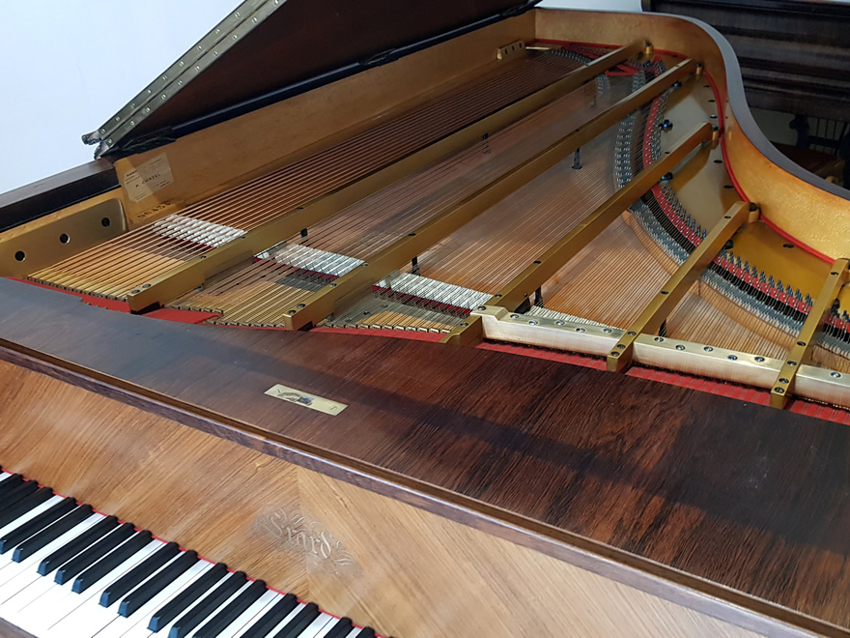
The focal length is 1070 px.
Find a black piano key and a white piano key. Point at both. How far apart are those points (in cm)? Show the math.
Black piano key: at (111, 561), depth ≈ 86.7 cm
White piano key: at (182, 613), depth ≈ 83.5 cm
Offset in the image plane ≈ 7.6 cm
Depth offset = 86.7 - 83.5 = 3.2 cm
Straight-line distance = √(offset in the image plane² + depth offset²) = √(7.6² + 3.2²) = 8.2 cm
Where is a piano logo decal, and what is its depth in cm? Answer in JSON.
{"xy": [307, 540], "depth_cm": 79.8}
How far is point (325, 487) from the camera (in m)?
0.765
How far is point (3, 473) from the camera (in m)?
0.940
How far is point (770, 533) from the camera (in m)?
0.683
